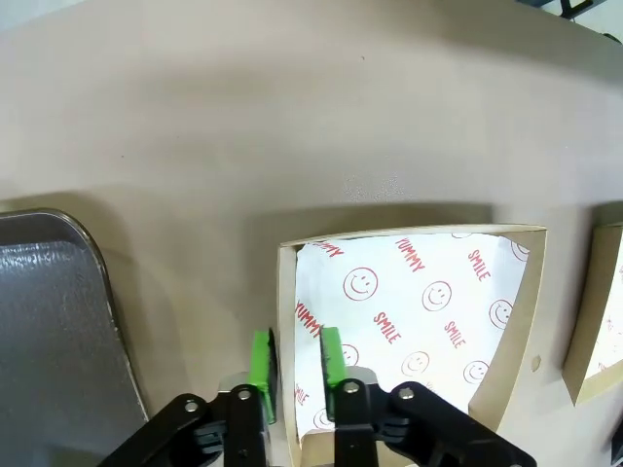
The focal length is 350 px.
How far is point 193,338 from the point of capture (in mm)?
173

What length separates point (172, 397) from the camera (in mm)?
180

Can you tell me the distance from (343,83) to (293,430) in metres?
0.183

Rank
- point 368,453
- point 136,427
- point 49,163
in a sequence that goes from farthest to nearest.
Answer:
point 136,427
point 49,163
point 368,453

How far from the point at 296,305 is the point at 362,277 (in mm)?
36

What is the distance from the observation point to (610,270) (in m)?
0.169

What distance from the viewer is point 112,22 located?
5.16 inches

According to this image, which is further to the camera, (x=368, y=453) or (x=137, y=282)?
(x=137, y=282)

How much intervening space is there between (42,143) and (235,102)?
0.103m

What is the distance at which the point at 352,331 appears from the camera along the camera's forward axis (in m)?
0.182

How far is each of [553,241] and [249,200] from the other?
0.187 metres

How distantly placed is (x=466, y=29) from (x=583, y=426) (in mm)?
396

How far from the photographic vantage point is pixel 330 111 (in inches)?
6.10

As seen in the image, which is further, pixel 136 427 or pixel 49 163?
pixel 136 427

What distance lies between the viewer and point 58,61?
131mm

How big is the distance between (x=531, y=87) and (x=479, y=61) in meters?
0.039

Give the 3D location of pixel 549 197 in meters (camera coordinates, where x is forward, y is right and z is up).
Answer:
(0.180, 0.150, 0.026)

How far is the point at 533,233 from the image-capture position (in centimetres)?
15.4

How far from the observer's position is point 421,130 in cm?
16.2

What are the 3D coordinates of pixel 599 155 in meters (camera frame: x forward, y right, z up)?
(0.178, 0.203, 0.059)

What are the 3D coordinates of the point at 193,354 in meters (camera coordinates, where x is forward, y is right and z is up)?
(0.175, -0.060, -0.061)

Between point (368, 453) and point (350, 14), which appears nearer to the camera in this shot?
point (368, 453)

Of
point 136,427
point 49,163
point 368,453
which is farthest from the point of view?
point 136,427
